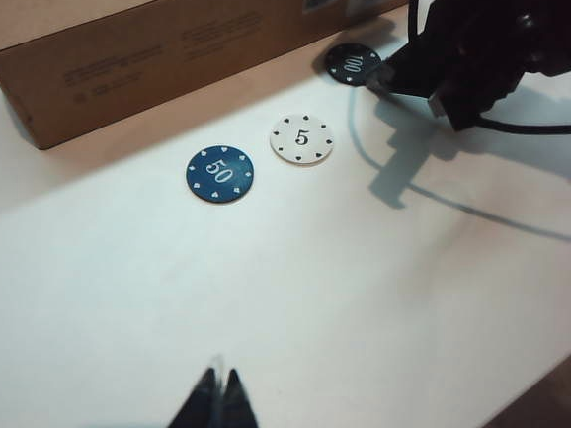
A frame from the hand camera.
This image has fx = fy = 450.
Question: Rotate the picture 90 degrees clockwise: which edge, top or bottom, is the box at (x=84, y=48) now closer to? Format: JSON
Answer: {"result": "top"}

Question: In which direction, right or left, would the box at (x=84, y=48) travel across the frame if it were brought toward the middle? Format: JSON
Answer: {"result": "right"}

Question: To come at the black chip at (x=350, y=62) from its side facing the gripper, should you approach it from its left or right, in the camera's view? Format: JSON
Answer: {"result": "left"}

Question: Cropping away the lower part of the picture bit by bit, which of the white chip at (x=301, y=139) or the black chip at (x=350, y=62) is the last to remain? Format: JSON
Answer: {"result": "the black chip"}

